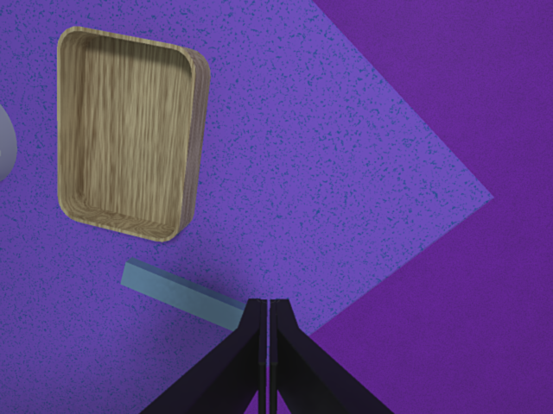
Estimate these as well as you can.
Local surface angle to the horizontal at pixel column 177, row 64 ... 0°
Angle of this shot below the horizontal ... 70°
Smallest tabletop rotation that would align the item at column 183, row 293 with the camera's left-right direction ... 20°
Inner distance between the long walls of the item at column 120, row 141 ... 9.6 cm
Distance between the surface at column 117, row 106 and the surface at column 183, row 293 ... 16.3 cm
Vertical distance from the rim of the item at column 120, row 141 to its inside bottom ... 2.7 cm
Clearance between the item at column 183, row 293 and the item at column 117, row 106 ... 3.7 cm
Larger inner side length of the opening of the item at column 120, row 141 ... 13.8 cm
